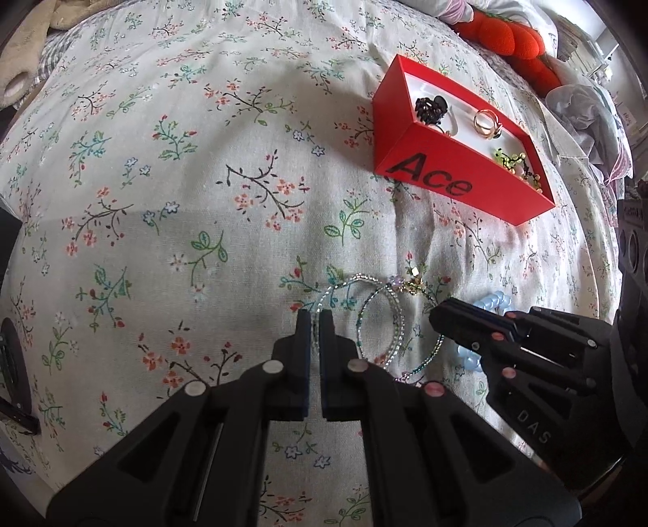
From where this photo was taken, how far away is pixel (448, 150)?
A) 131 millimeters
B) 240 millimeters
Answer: A
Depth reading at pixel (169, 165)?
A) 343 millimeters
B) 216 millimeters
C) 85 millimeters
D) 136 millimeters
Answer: D
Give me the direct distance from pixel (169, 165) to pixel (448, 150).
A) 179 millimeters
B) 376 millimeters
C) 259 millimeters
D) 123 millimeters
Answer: A
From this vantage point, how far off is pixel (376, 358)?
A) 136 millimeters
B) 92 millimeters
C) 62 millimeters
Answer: A
